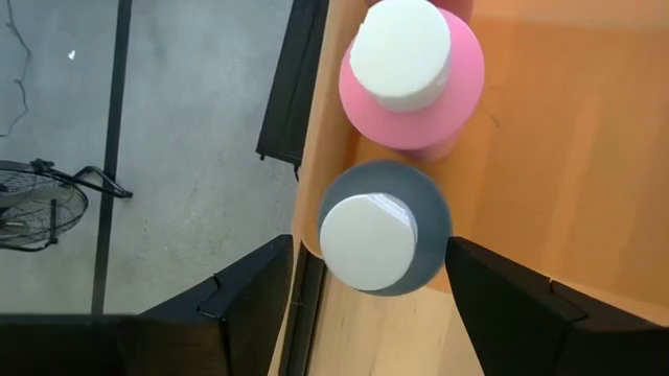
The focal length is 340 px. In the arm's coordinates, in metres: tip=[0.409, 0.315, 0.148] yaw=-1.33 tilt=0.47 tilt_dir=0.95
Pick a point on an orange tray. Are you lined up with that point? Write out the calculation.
Orange tray: pixel (551, 178)
Spot straight below the gripper: (368, 250)
Gap right in the image ≈ 0.088 m
Gap up in the image ≈ 0.029 m
Image right, in the arm's axes = (cos(yaw), sin(yaw)) = (cos(-1.33), sin(-1.33)) = (0.238, -0.971)
Image up, in the arm's axes = (-sin(yaw), cos(yaw)) = (0.971, 0.238)
Move = gap right × image right + gap up × image up = 0.088 × (0.238, -0.971) + 0.029 × (0.971, 0.238) = (0.049, -0.079) m
New position = tip + move = (0.409, 0.315) + (0.049, -0.079) = (0.458, 0.236) m
Length of the move = √(0.049² + (-0.079)²) = 0.093 m
Lined up (within 0.02 m)? 0.093 ≥ 0.02, so no
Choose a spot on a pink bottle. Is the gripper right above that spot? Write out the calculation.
Pink bottle: pixel (412, 72)
Spot straight below the gripper: (368, 250)
Gap right in the image ≈ 0.016 m
Gap up in the image ≈ 0.050 m
Image right, in the arm's axes = (cos(yaw), sin(yaw)) = (cos(-1.33), sin(-1.33)) = (0.238, -0.971)
Image up, in the arm's axes = (-sin(yaw), cos(yaw)) = (0.971, 0.238)
Move = gap right × image right + gap up × image up = 0.016 × (0.238, -0.971) + 0.050 × (0.971, 0.238) = (0.052, -0.004) m
New position = tip + move = (0.409, 0.315) + (0.052, -0.004) = (0.461, 0.311) m
Length of the move = √(0.052² + (-0.004)²) = 0.052 m
Lined up (within 0.02 m)? 0.052 ≥ 0.02, so no
